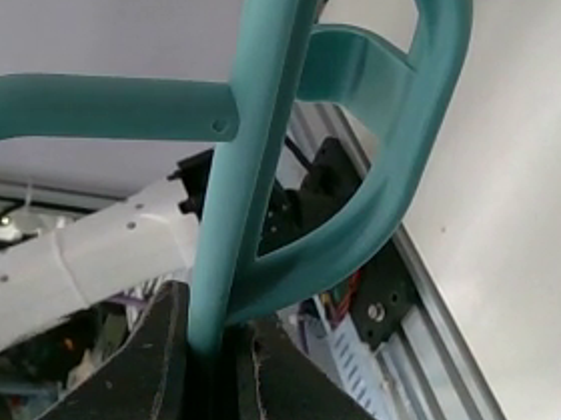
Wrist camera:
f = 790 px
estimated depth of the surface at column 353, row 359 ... 643 millimeters.
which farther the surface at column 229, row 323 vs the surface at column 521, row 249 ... The surface at column 521, row 249.
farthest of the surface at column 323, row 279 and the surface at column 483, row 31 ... The surface at column 483, row 31.
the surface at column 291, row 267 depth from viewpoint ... 106 millimeters.
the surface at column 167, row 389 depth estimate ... 92 millimeters.
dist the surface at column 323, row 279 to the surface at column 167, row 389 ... 27 millimeters.
